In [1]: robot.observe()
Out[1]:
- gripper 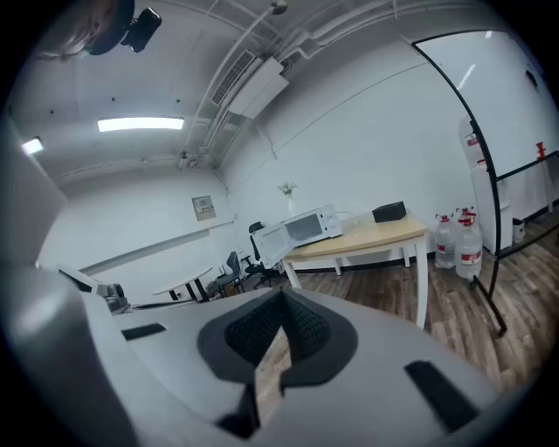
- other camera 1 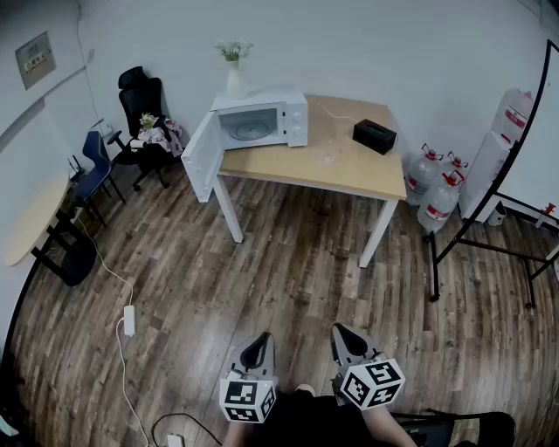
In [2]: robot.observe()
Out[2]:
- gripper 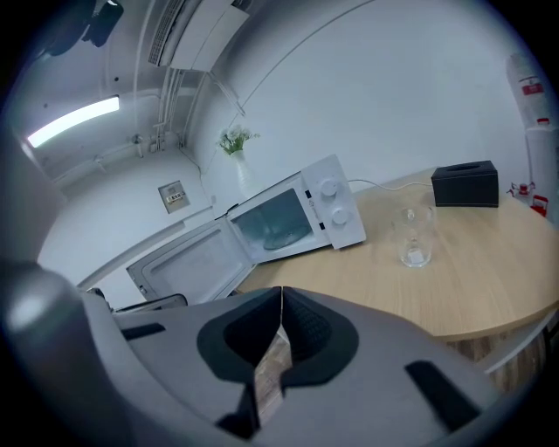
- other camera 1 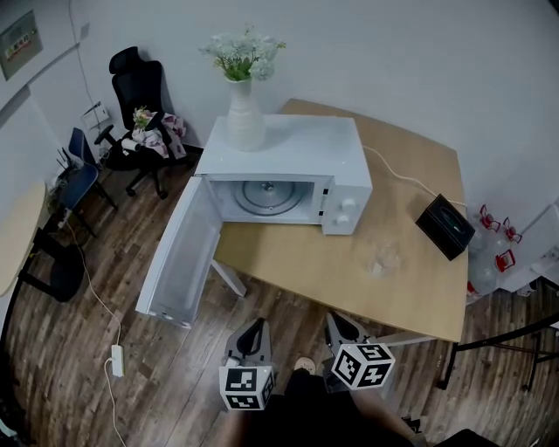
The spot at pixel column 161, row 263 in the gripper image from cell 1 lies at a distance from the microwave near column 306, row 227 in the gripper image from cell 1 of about 277cm.
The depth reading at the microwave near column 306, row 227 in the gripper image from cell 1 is 107cm.
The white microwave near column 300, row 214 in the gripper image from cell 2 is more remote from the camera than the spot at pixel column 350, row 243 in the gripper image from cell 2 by 34cm.
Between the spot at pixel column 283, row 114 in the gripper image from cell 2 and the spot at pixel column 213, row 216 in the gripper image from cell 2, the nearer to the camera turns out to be the spot at pixel column 283, row 114 in the gripper image from cell 2.
